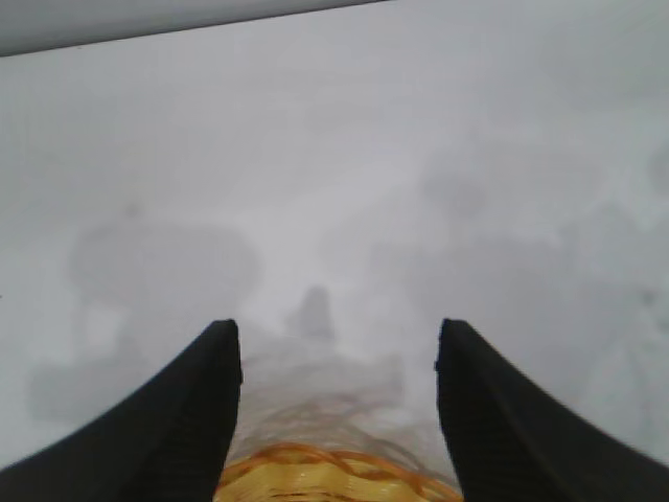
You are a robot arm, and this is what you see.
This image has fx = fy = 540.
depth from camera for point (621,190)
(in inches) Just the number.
12.4

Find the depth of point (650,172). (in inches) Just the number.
12.6

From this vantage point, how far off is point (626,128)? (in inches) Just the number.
12.7

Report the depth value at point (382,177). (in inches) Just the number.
11.3

